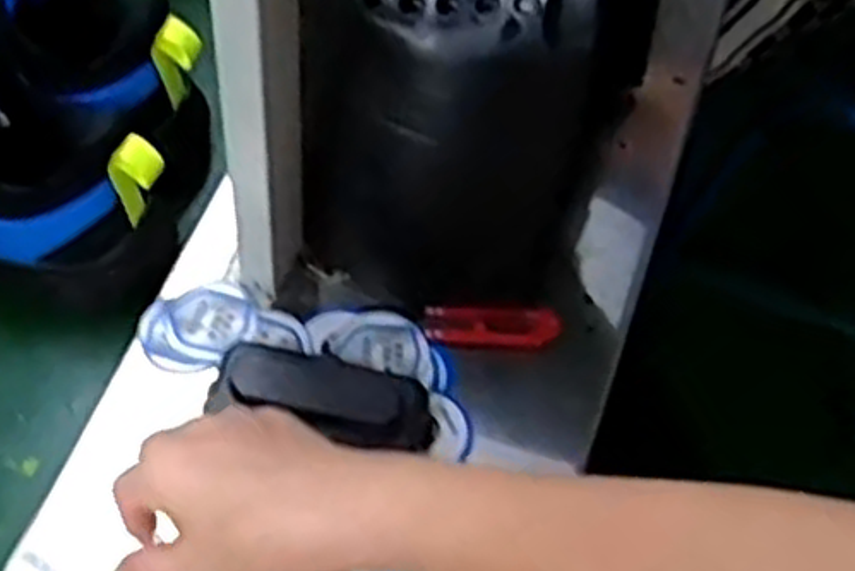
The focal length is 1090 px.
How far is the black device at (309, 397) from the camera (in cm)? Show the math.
Edge pixels: (218, 371), (436, 425)
Physical size ≈ 11.1 cm
Size in the image = √((436 - 218)² + (425 - 371)²) = 225 px
Depth = focal length × physical size / size in the image = 1090 × 11.1 / 225 = 53.8 cm
